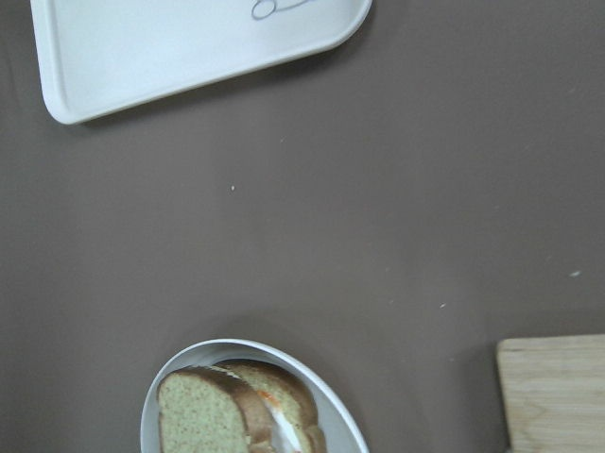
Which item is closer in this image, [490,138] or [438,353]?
[490,138]

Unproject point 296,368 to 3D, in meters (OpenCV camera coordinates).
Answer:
(-0.005, 0.100, 0.305)

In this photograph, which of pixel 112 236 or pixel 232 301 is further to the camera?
pixel 112 236

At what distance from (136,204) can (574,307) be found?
1.072ft

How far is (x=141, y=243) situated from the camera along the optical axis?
376mm

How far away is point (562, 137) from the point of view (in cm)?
23.2

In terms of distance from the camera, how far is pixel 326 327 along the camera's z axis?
0.304 metres

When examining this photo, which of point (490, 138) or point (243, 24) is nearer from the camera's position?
point (490, 138)

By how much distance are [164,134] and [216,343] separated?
17.1 cm

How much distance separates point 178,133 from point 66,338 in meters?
0.245

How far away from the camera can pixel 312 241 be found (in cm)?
30.4

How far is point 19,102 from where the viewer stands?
43.5 cm

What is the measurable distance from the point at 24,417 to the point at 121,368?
0.179 m

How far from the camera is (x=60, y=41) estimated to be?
398 millimetres

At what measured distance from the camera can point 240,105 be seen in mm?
320

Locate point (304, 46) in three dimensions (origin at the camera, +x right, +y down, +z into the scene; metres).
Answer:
(0.001, -0.115, 0.281)

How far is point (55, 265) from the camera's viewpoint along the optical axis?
430 mm

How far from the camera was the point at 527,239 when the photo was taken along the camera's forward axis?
0.244 meters

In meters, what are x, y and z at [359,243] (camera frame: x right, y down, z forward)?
(0.037, 0.012, 0.289)

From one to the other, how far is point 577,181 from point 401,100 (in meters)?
0.107

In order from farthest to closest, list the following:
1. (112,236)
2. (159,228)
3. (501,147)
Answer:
(112,236), (159,228), (501,147)

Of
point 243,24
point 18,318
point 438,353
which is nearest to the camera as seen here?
point 438,353

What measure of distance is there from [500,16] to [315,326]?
22.3 centimetres
